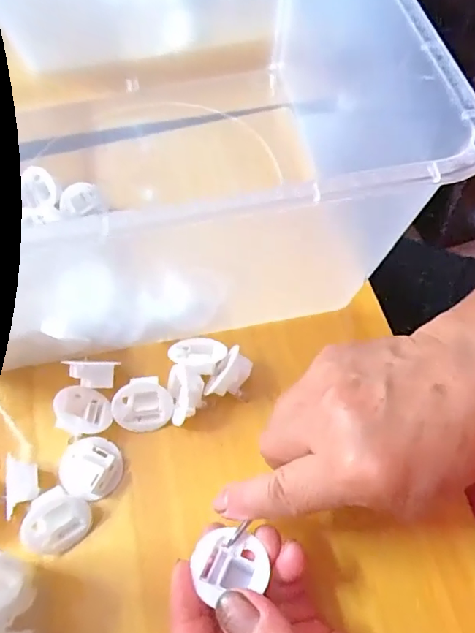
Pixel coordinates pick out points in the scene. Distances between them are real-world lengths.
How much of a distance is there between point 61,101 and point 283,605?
420 millimetres

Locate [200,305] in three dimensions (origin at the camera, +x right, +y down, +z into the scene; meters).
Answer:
(-0.022, -0.007, 0.303)

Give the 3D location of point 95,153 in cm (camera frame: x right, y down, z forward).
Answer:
(-11.0, -12.6, 38.6)

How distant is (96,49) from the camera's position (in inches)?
21.35

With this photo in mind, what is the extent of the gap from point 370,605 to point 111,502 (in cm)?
13.9

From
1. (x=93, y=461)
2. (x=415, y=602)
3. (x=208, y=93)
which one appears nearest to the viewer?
(x=415, y=602)

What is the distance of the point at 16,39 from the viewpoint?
57.4 cm

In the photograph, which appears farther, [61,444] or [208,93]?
[208,93]

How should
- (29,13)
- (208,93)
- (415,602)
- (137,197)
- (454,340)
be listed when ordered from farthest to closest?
(29,13)
(208,93)
(137,197)
(415,602)
(454,340)

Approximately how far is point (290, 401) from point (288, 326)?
90 mm

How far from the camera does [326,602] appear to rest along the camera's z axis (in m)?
0.24

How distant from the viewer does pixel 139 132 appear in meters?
0.41

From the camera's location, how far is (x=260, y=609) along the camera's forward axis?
0.20 meters

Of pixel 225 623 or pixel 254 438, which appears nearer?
pixel 225 623

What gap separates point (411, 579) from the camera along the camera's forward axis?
242mm

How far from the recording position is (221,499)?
231 millimetres

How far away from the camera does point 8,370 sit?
0.998 feet

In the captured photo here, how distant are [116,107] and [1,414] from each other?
0.27 metres

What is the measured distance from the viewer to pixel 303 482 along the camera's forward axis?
204mm

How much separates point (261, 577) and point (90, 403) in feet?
0.45

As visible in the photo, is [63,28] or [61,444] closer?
[61,444]

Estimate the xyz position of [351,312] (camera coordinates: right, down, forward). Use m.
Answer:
(0.071, -0.003, 0.312)

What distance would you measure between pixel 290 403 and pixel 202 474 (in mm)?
81
